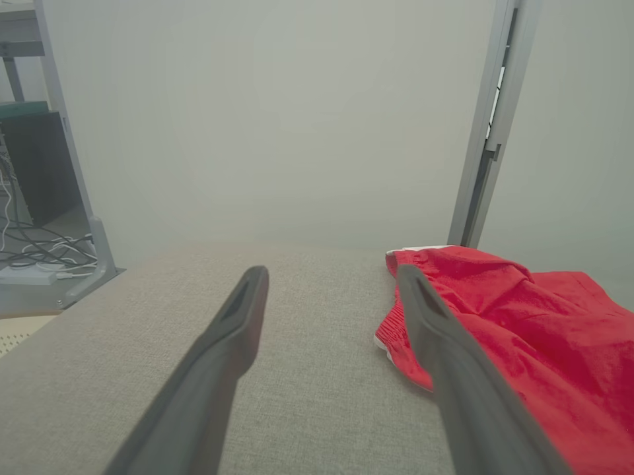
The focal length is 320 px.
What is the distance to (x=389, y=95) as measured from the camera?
0.655 metres

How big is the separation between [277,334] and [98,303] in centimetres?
21.8

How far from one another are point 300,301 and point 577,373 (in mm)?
258

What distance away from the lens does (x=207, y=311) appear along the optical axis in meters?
0.342

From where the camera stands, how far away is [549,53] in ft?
1.882

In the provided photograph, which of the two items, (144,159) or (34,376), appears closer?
(34,376)

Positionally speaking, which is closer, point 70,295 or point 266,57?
point 266,57

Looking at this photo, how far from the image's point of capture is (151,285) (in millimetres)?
399

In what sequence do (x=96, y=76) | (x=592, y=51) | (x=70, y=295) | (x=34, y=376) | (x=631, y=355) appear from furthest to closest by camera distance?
(x=70, y=295)
(x=96, y=76)
(x=592, y=51)
(x=34, y=376)
(x=631, y=355)

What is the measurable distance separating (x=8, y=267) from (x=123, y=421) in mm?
1443

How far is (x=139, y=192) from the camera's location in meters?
0.881

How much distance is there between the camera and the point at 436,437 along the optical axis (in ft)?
0.673

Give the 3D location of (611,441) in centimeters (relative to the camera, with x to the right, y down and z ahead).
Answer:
(19.5, 13.5, 18.7)

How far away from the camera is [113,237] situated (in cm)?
96.6

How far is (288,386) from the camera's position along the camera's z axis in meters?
0.248

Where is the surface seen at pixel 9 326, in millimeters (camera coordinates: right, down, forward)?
(-690, 199, 734)

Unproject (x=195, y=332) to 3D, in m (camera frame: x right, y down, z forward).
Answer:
(-0.115, 0.090, 0.311)

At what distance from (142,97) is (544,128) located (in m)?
0.871

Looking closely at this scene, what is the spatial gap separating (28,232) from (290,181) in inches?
58.23

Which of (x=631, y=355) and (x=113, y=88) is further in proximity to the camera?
(x=113, y=88)

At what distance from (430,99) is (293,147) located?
304 millimetres

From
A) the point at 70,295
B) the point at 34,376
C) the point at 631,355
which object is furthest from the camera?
the point at 70,295

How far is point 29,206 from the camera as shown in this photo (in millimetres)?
1505
